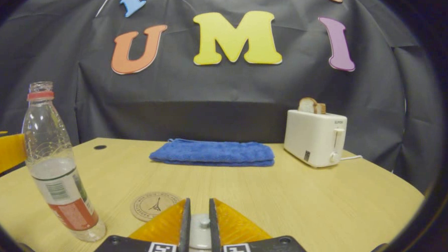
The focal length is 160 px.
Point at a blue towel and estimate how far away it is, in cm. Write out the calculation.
Location: (182, 151)
Edge pixels: (156, 150), (274, 155)
Size in the image = sqrt((274 - 156)^2 + (155 - 150)^2) = 118 px
Real size: about 35.5 cm
Depth = focal length * real size / size in the image = 160 * 35.5 / 118 = 48.1 cm
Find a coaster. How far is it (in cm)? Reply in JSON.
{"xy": [152, 202], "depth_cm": 25.2}
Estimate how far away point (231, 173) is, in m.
0.392
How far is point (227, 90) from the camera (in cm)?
60.3
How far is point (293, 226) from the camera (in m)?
0.181
